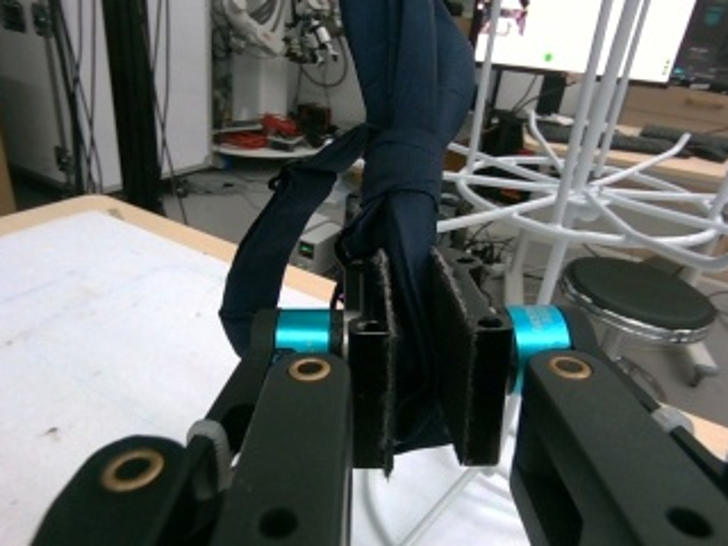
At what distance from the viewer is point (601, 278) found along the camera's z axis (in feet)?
3.709

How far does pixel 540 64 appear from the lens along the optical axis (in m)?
1.535

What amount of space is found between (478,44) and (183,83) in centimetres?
145.8

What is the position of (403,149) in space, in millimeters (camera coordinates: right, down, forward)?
(9, -29, 117)

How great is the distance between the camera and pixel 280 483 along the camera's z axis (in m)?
0.050

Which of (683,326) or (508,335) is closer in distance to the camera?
(508,335)

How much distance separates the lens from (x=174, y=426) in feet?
1.077

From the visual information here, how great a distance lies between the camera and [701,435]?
39.2 cm

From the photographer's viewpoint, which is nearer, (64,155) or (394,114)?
(394,114)

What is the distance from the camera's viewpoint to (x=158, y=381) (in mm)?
364

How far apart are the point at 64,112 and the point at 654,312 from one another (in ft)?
6.674

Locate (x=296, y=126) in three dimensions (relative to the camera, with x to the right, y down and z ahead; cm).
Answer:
(-42.5, -92.9, 312.4)

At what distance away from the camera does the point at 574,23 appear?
4.772 feet

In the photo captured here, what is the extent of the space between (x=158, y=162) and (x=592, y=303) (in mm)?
1152

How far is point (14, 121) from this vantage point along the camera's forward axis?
201.8 centimetres

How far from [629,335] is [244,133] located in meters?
2.488

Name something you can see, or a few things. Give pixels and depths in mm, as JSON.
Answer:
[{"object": "dark navy fabric strap", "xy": [410, 103], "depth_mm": 117}]

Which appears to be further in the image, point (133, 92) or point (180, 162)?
point (180, 162)
